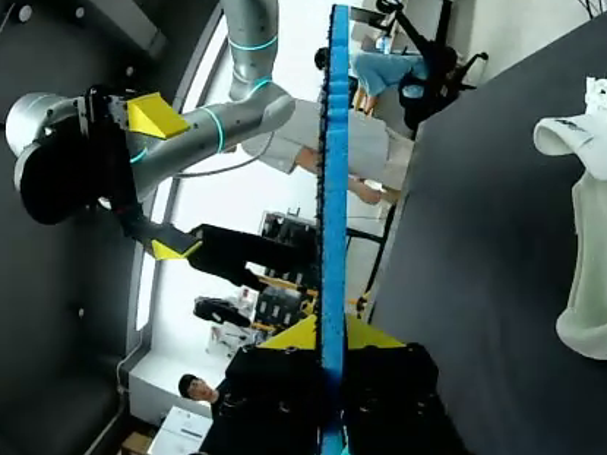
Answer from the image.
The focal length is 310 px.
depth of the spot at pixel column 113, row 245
2.99 m
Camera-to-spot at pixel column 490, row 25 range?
1.91 m
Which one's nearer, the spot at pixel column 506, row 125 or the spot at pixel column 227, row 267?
the spot at pixel column 506, row 125
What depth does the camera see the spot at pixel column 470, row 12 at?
2.35 m
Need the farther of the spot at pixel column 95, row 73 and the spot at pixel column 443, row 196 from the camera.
the spot at pixel column 95, row 73
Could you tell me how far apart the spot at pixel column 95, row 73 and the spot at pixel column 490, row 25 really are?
3.73 m
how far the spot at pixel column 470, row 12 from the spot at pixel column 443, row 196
3.13 m
